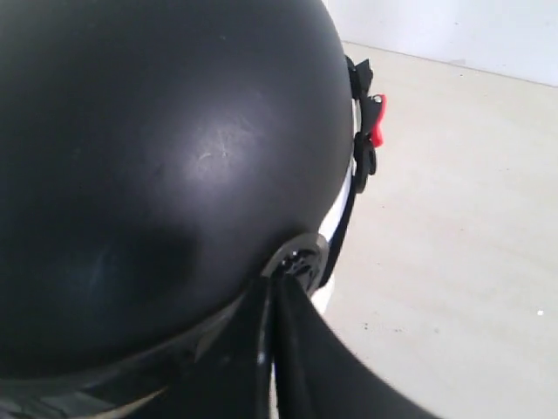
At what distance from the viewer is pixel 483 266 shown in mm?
466

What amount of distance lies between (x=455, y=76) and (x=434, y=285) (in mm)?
309

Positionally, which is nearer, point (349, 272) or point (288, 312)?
point (288, 312)

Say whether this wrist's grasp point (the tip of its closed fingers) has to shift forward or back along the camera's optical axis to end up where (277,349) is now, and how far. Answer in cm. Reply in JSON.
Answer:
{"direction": "back", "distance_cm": 2.3}

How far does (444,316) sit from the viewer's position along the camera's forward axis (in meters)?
0.45

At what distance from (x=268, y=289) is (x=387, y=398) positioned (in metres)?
0.05

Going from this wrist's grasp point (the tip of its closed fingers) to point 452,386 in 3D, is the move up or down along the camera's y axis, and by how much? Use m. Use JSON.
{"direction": "down", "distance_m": 0.155}

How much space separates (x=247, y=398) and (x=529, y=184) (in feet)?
1.75

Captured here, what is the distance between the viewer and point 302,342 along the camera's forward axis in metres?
0.08

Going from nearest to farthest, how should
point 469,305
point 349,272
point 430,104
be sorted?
point 469,305, point 349,272, point 430,104

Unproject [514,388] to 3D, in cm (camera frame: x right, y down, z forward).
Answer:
(22.0, 18.5, 40.3)

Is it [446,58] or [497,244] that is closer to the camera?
[497,244]

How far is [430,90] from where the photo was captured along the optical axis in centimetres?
60.4

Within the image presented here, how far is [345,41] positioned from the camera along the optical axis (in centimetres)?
68.0

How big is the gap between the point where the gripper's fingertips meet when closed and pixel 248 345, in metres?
0.04

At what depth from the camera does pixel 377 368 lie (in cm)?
43.4

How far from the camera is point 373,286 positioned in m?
0.48

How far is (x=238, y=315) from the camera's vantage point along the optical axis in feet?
0.30

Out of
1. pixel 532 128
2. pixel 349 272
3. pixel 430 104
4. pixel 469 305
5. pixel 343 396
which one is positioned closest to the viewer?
pixel 343 396

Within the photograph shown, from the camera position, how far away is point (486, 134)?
550mm

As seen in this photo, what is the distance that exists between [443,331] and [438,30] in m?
0.39

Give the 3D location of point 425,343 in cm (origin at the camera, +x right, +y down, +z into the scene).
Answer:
(15.0, 15.5, 43.8)

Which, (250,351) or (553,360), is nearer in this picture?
(250,351)

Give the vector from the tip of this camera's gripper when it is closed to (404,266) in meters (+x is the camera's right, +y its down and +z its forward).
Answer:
(0.142, 0.054, 0.362)

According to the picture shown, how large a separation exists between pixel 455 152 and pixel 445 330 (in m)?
0.22

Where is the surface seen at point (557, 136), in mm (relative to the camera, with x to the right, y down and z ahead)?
(341, -65, 530)
